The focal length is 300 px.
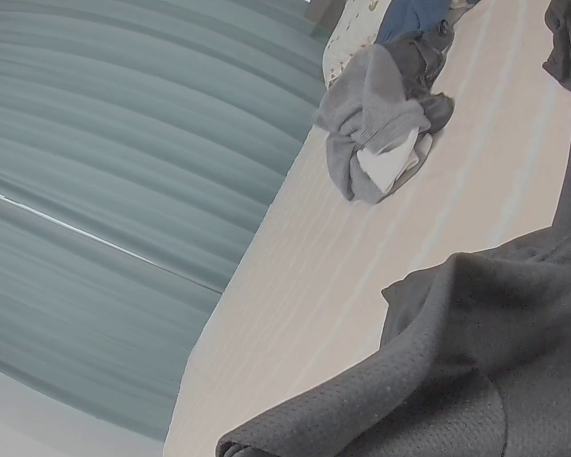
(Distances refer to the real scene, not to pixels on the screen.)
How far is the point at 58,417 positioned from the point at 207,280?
1.874 m

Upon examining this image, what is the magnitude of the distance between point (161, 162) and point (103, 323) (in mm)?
1160

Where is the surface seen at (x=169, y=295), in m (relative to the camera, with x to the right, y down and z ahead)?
(-0.721, 0.401, 1.733)

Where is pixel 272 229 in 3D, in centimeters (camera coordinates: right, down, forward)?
(-4.7, 0.1, 108.3)

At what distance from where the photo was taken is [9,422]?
136.9 centimetres

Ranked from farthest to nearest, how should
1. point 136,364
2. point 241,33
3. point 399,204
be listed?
point 136,364, point 241,33, point 399,204

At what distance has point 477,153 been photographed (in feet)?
1.013

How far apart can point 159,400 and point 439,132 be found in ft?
7.910

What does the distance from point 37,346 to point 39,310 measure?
36.6 cm

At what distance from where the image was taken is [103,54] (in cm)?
138.0

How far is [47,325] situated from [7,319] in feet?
1.313

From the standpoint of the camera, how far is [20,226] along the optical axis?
1478 millimetres

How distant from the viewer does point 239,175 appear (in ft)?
5.407

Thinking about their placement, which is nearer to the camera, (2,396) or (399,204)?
(399,204)

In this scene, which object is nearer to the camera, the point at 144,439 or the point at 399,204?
the point at 399,204

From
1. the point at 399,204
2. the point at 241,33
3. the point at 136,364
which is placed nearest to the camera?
the point at 399,204

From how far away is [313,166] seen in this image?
0.954 m

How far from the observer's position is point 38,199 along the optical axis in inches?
57.97

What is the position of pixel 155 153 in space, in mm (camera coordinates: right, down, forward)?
(-684, -434, 1549)

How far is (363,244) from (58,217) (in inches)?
72.49

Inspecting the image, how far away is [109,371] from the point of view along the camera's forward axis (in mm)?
1799

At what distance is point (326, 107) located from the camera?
49.0 centimetres
